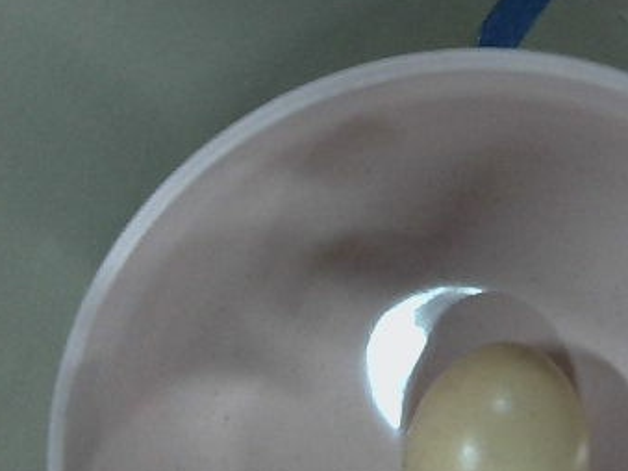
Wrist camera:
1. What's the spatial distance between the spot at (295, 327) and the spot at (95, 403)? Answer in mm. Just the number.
57
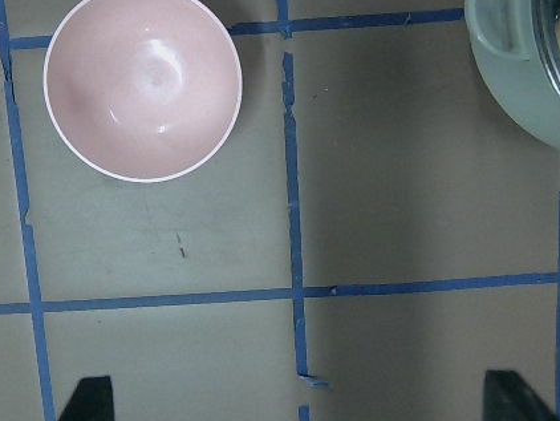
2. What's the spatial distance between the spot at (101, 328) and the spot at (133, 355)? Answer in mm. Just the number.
39
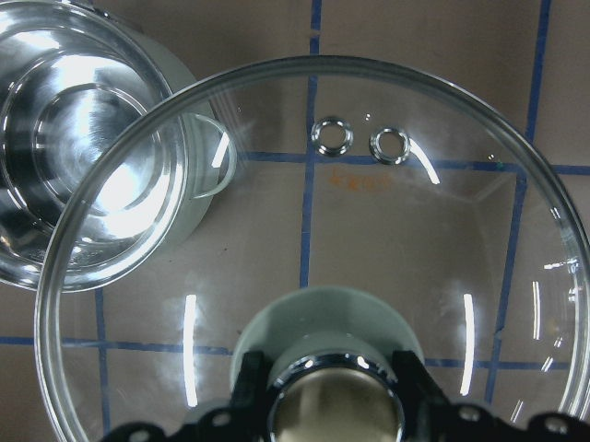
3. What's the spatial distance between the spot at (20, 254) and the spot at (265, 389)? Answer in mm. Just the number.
344
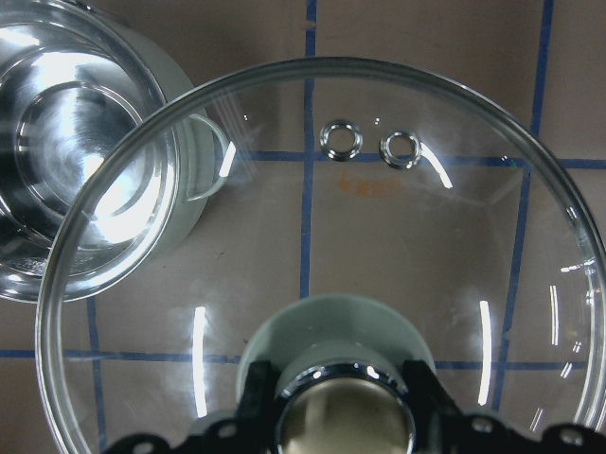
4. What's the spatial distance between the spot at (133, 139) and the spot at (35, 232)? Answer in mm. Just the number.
311
